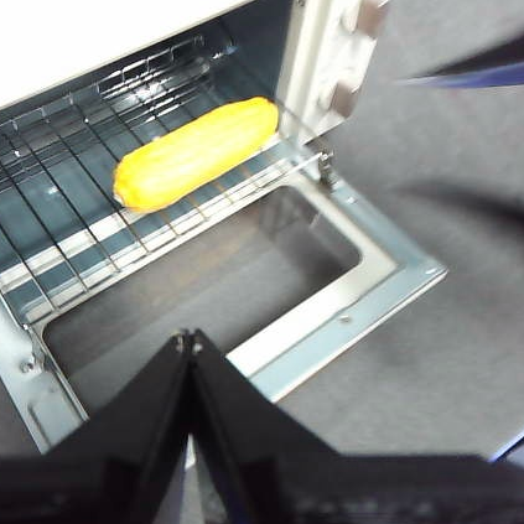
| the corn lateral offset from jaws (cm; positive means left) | 2 |
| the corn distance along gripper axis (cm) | 25 |
